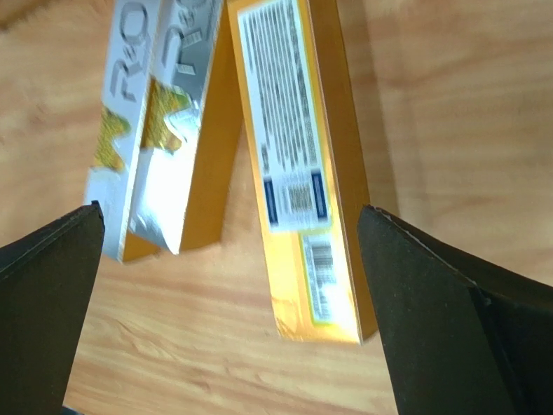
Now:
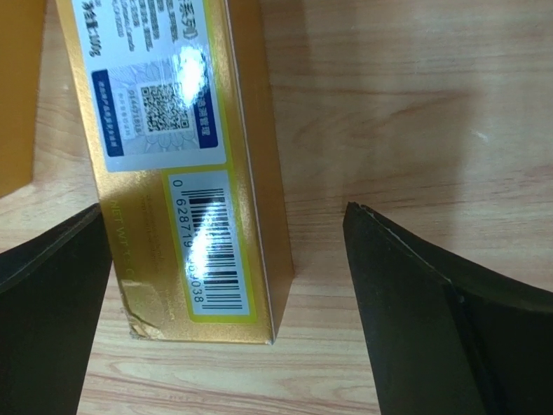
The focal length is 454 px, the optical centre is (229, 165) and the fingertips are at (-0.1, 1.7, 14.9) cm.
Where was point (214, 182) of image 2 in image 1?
[325, 240]
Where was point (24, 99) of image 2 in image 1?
[221, 192]
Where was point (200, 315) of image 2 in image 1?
[317, 321]
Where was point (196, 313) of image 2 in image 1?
[315, 320]
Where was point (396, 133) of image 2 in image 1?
[446, 222]
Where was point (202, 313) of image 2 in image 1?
[318, 320]
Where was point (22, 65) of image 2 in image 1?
[224, 174]
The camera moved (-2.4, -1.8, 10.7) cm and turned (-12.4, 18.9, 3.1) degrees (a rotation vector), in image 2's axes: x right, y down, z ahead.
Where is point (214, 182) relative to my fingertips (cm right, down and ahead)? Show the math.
In image 1: (325, 240)
Lens distortion: small
Corrected for the turn = (325, 240) rotated by (12.4, -18.9, -3.1) degrees = (174, 139)
Disparity in y = 139 - 182 = -43 px
Pixels from centre = 139 - 165 = -26 px
Depth = (focal length * move down - pixels from centre * move ahead) / disparity = (454 * (-1.8) - (-26) * 10.7) / (-43) = (-817.2 - (-278.2)) / (-43) = -539 / (-43) = 12.5 cm
Right of the camera = (x - centre x) * depth / focal length = (214 - 229) * 12.5 / 454 = -0.4 cm
Down from the camera = (y - centre y) * depth / focal length = (182 - 165) * 12.5 / 454 = 0.5 cm
From the fingertips = (right, down, depth) - fingertips = (-0.4, 0.5, 12.5) - (-0.1, 1.7, 14.9) = (-0.3, -1.2, -2.4) cm
Would the fingertips close on that exact spot? no
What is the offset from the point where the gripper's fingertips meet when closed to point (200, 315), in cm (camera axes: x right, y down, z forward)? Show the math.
In image 1: (317, 321)
Lens distortion: small
Corrected for the turn = (317, 321) rotated by (12.4, -18.9, -3.1) degrees = (170, 215)
Disparity in y = 215 - 315 = -100 px
Pixels from centre = 215 - 165 = 50 px
Depth = (focal length * move down - pixels from centre * move ahead) / disparity = (454 * (-1.8) - 50 * 10.7) / (-100) = (-817.2 - 535) / (-100) = -1352.2 / (-100) = 13.5 cm
Right of the camera = (x - centre x) * depth / focal length = (200 - 229) * 13.5 / 454 = -0.9 cm
Down from the camera = (y - centre y) * depth / focal length = (315 - 165) * 13.5 / 454 = 4.5 cm
From the fingertips = (right, down, depth) - fingertips = (-0.9, 4.5, 13.5) - (-0.1, 1.7, 14.9) = (-0.8, 2.8, -1.4) cm
Would the fingertips close on that exact spot? maybe
